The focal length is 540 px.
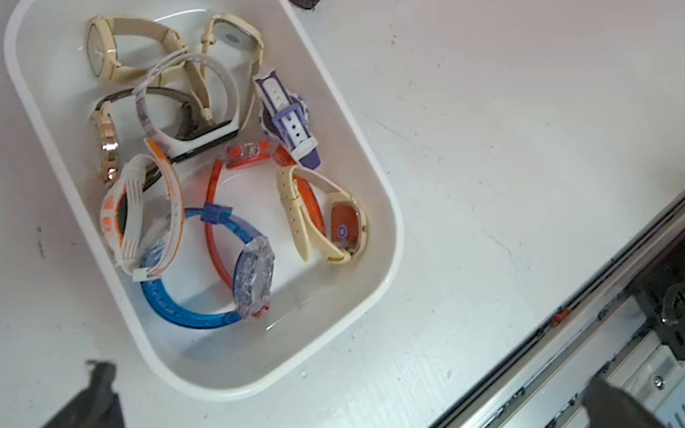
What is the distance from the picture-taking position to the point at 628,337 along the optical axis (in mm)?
461

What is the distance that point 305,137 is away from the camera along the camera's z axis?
335 mm

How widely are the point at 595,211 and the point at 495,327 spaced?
14.4 cm

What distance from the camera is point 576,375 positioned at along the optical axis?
0.437m

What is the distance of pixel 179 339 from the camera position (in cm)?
34.1

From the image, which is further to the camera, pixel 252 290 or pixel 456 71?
pixel 456 71

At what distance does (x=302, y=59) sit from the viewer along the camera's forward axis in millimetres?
346

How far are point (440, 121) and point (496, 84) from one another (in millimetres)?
72

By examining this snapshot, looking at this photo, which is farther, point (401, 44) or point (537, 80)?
point (537, 80)

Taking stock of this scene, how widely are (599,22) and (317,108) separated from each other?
34.9cm

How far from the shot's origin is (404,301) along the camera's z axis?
1.311 feet

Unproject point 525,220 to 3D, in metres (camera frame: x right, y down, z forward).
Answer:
(0.150, 0.002, 0.449)

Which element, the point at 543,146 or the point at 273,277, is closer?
the point at 273,277

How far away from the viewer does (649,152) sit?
1.686 feet

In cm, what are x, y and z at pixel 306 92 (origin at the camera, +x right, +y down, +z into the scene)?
(-2.4, -7.9, 35.8)

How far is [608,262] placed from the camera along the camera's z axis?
473 millimetres

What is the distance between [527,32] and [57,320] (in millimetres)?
435

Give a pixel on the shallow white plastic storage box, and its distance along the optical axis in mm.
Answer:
(242,377), 303 mm
